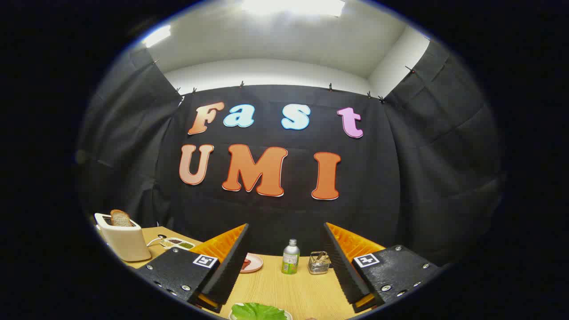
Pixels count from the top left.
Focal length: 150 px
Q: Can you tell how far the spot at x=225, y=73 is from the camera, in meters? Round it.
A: 1.35
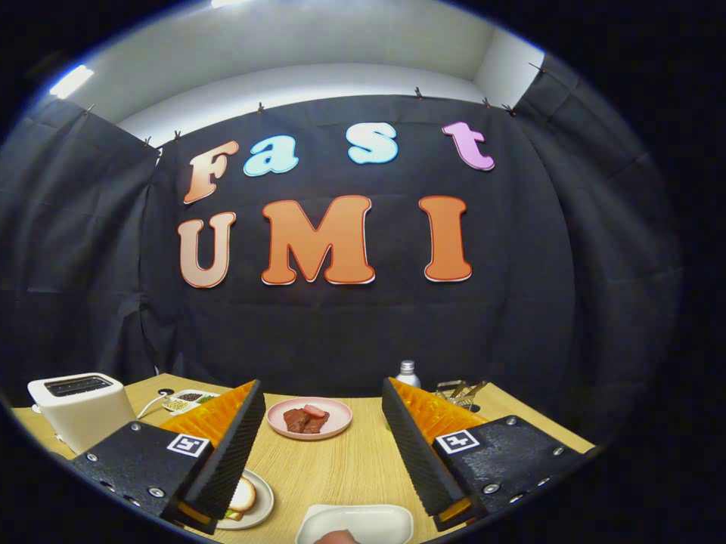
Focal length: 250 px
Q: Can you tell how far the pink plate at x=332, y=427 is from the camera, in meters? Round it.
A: 0.44
